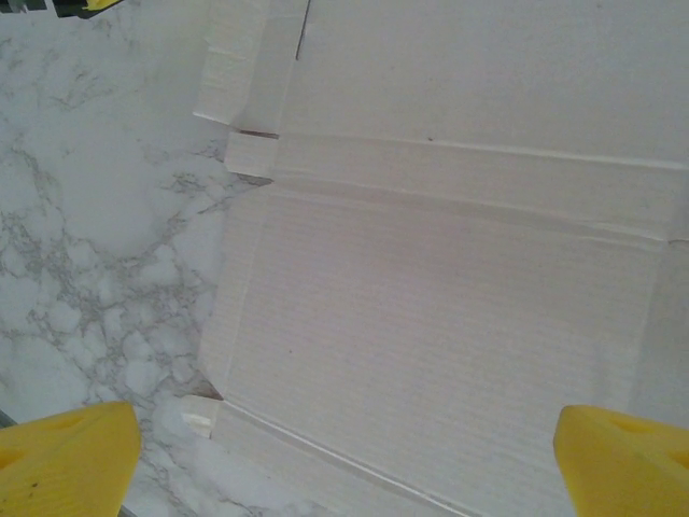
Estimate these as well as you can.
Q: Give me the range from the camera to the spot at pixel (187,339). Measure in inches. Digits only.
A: 10.3
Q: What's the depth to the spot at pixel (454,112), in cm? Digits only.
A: 20.2
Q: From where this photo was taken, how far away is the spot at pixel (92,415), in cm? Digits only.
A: 8.2
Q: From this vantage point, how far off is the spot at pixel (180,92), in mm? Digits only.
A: 285
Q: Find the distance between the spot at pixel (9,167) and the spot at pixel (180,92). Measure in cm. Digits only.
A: 20.5
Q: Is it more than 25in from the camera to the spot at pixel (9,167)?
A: nope
